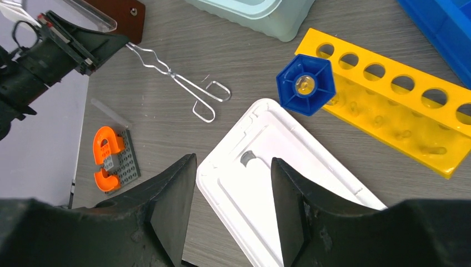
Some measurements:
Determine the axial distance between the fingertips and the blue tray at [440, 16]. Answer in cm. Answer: Approx. 19.4 centimeters.
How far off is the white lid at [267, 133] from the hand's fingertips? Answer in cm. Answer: Approx. 27.7 centimeters.
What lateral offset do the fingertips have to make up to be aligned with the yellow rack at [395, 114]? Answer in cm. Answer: Right by 21.4 centimeters.
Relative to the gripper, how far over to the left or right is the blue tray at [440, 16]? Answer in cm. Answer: Right by 23.5 centimeters.
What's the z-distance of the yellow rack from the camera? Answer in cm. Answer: Approx. 31.8 centimeters.
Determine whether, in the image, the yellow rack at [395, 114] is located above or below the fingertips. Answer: Above.
